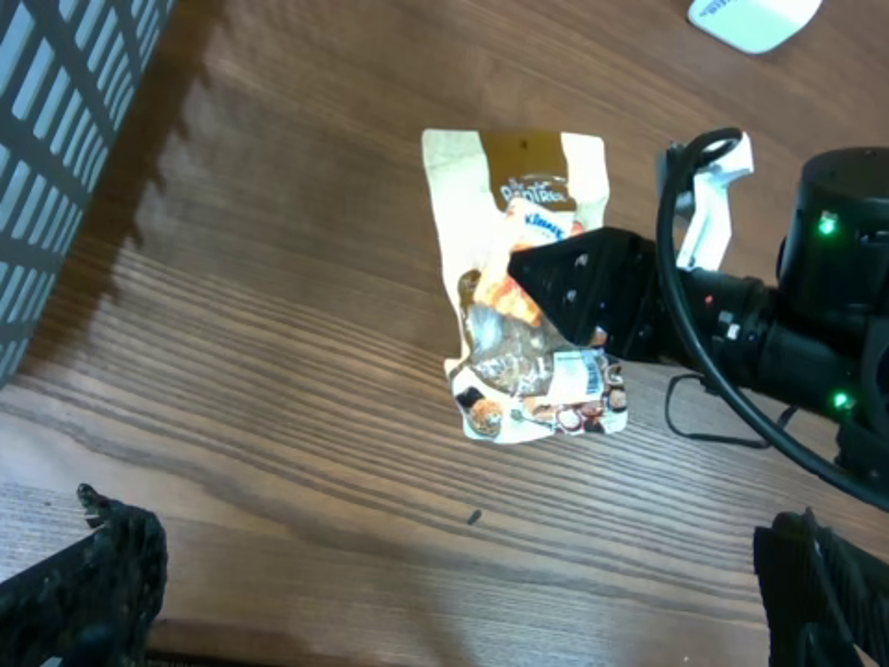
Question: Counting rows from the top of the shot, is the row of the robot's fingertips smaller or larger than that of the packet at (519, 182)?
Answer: larger

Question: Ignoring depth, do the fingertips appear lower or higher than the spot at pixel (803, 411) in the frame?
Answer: lower

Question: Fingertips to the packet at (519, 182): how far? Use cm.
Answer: 37.3 cm

